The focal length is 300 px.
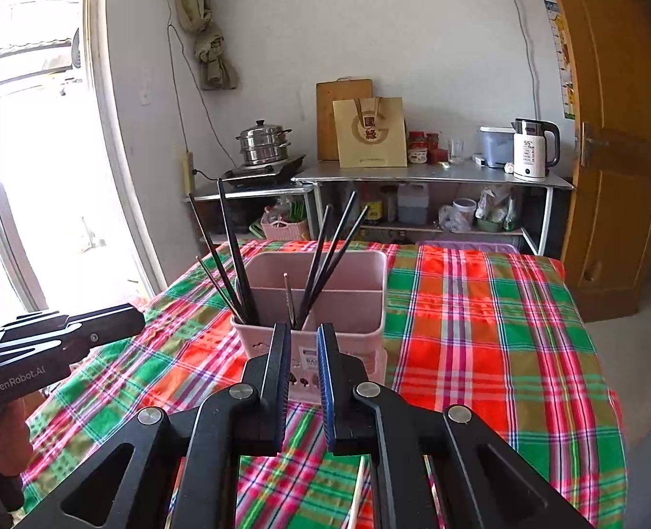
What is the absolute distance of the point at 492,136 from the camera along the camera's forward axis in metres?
1.081

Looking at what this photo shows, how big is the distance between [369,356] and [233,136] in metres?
1.786

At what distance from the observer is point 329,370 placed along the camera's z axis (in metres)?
0.092

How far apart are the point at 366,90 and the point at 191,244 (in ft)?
4.133

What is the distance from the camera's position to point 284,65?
1391 mm

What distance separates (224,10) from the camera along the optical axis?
1246 millimetres

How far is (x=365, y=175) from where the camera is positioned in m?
1.153

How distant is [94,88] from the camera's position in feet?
2.831

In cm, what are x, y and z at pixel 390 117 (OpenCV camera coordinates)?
(29.5, -63.4, 115.4)

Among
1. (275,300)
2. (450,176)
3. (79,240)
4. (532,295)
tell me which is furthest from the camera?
(79,240)

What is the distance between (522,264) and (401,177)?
2.281 ft

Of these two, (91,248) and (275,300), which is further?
(91,248)

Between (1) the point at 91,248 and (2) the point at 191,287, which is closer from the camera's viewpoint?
(2) the point at 191,287

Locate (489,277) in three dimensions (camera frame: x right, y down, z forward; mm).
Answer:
(291, 24, 469)

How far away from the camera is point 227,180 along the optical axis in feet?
4.433

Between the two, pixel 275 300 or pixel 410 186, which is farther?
pixel 410 186

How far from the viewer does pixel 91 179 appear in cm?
236.2

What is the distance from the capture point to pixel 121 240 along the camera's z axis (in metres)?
1.295

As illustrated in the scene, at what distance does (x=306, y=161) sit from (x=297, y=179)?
45.6 centimetres

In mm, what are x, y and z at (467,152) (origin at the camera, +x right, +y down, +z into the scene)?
(748, -568, 1331)

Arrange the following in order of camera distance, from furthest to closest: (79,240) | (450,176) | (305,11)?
(79,240) → (305,11) → (450,176)

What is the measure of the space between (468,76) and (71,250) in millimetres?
4292

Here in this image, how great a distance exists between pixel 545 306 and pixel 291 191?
1.053 metres
